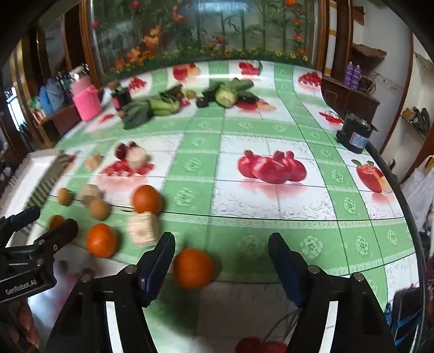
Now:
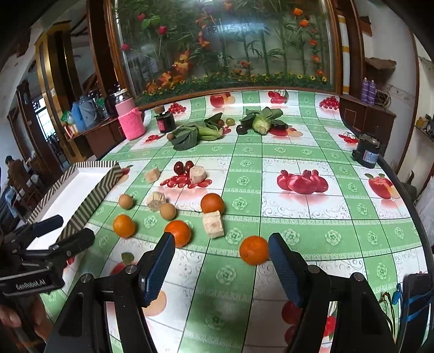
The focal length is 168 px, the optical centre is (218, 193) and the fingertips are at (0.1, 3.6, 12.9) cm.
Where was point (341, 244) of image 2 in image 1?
[322, 257]
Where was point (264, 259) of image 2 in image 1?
[207, 280]
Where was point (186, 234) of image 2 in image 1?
[108, 242]
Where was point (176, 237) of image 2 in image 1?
[97, 245]
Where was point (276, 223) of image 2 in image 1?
[232, 226]
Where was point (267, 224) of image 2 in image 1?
[219, 227]
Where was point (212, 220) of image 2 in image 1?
[138, 225]
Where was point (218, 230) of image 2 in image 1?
[147, 240]
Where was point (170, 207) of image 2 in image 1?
[100, 203]
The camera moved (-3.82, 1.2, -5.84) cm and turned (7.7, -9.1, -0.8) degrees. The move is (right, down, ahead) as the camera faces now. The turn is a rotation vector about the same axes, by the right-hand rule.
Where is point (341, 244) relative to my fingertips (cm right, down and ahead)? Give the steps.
Same point in image 1: (322, 257)
Lens distortion: large, but it mostly cancels out here
Corrected for the turn = (322, 257) rotated by (-7.7, 9.1, 0.8) degrees = (372, 297)
Shift in y = 297 - 244 = 53 px
Pixels from centre = 297 - 193 = 104 px
Depth = (focal length · move down - pixels from centre · move ahead) / shift = (168 · 1.2 - 104 · (-5.84)) / 53 = (201.6 - (-607.36)) / 53 = 808.96 / 53 = 15.3 cm
Right of the camera ≈ 14.6 cm
Down from the camera ≈ 6.1 cm
Offset = (right, down, depth) - fingertips = (14.6, 6.1, 15.3) - (0.1, 3.6, 12.9) = (14.5, 2.5, 2.4) cm
Between the fingers? no
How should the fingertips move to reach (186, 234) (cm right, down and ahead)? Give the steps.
Same point in image 1: (108, 242)
Lens distortion: too large to triangulate
Estimated depth ≈ 18.3 cm
Right of the camera ≈ -3.6 cm
Down from the camera ≈ 4.6 cm
Offset = (right, down, depth) - fingertips = (-3.6, 4.6, 18.3) - (0.1, 3.6, 12.9) = (-3.7, 1.0, 5.4) cm
Between the fingers? no
